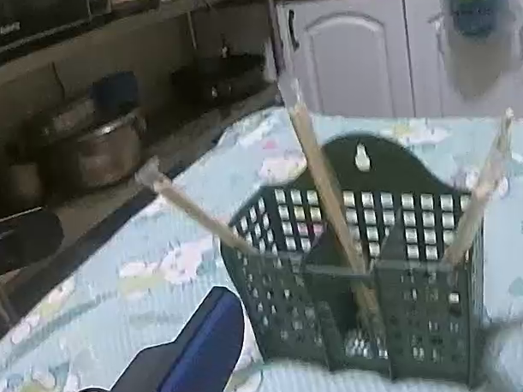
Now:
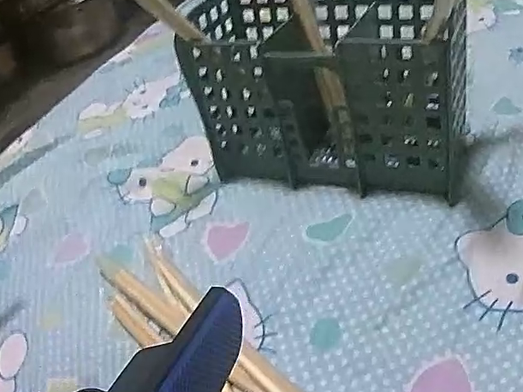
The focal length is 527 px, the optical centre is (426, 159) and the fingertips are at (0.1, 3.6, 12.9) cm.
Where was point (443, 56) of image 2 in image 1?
[465, 273]
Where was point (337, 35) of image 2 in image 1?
[369, 245]
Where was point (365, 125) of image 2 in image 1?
[396, 325]
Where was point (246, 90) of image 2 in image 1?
[287, 290]
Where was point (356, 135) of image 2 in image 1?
[387, 332]
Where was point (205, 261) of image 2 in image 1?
out of view
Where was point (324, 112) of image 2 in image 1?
[358, 309]
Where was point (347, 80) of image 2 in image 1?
[380, 293]
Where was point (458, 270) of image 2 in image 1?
out of view
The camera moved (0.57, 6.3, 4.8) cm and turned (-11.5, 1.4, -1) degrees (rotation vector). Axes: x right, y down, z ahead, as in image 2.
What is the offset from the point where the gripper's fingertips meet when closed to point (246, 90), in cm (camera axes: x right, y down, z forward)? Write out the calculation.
Match in image 1: (287, 290)
Lens distortion: too large to triangulate
Depth ≈ 31.6 cm
Right of the camera ≈ -11.3 cm
Down from the camera ≈ -4.3 cm
From the fingertips = (right, down, depth) − fingertips = (-11.3, -4.3, 31.6) − (0.1, 3.6, 12.9) = (-11.4, -7.9, 18.7) cm
Between the fingers? no
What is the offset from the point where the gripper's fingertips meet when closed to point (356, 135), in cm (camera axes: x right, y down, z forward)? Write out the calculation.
Match in image 1: (387, 332)
Lens distortion: too large to triangulate
Depth ≈ 31.8 cm
Right of the camera = (x − centre x) × depth ÷ focal length = (356 − 426) × 31.8 ÷ 527 = -4.2 cm
Down from the camera = (y − centre y) × depth ÷ focal length = (135 − 159) × 31.8 ÷ 527 = -1.4 cm
From the fingertips = (right, down, depth) − fingertips = (-4.2, -1.4, 31.8) − (0.1, 3.6, 12.9) = (-4.3, -5.0, 18.9) cm
Between the fingers? no
